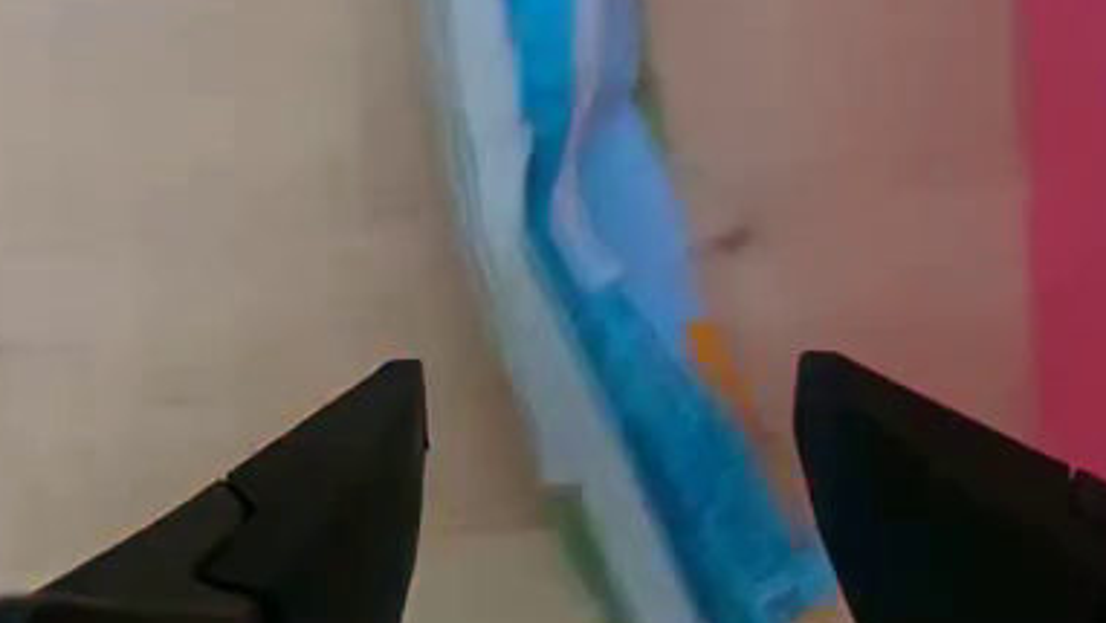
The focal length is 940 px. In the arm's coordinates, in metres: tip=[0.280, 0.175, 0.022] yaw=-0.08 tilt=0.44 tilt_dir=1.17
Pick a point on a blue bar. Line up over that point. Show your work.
Blue bar: pixel (586, 273)
Going straight down, the gripper lands at: (604, 383)
Gap right in the picture ≈ -0.002 m
Gap up in the picture ≈ 0.013 m
Picture right, in the arm's axes = (cos(yaw), sin(yaw)) = (cos(-0.08), sin(-0.08)) = (0.997, -0.080)
Picture up, in the arm's axes = (-sin(yaw), cos(yaw)) = (0.080, 0.997)
Move = gap right × picture right + gap up × picture up = -0.002 × (0.997, -0.080) + 0.013 × (0.080, 0.997) = (-0.001, 0.013) m
Goal = tip + move = (0.280, 0.175) + (-0.001, 0.013) = (0.279, 0.188) m
Length of the move = √((-0.001)² + 0.013²) = 0.013 m
Lined up to begin with (within 0.02 m)? 0.013 < 0.02, so yes
